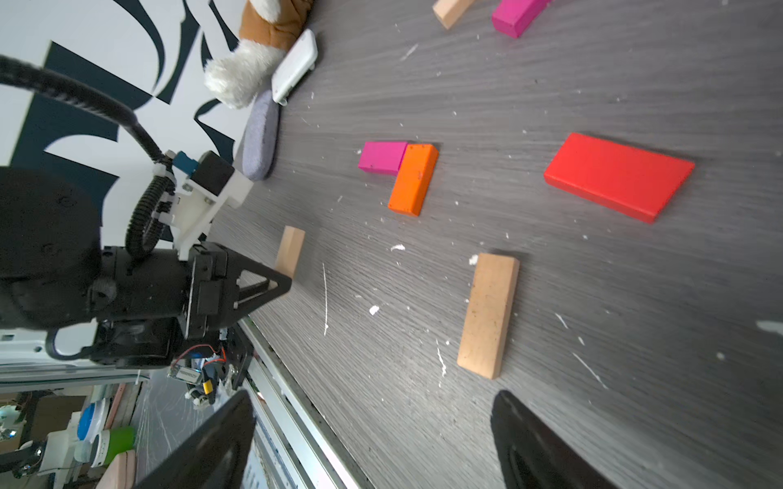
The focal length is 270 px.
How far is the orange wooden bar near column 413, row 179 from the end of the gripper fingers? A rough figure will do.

0.19 m

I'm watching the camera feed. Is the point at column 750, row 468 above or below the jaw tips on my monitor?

below

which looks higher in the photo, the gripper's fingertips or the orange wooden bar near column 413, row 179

the orange wooden bar near column 413, row 179

